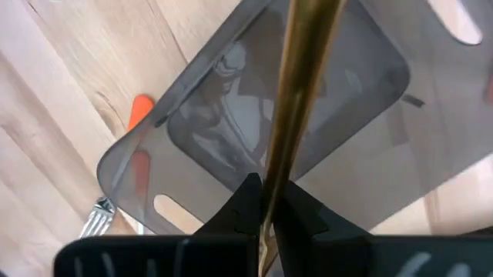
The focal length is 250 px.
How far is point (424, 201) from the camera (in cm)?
22.4
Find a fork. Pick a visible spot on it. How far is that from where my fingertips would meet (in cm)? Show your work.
Where the fingertips would meet: at (269, 182), depth ≈ 10.9 cm
Fork: at (102, 215), depth ≈ 24.9 cm
Forward = object depth − fingertip depth = 24.9 − 10.9 = 14.0 cm
Right of the fingertips ≈ -15.5 cm
Down from the fingertips ≈ 5.7 cm
Straight-line distance = √(forward² + right² + down²) = √(14.0² + (-15.5)² + 5.7²) = 21.7 cm
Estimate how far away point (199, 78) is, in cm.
19.6
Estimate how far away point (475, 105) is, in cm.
19.0
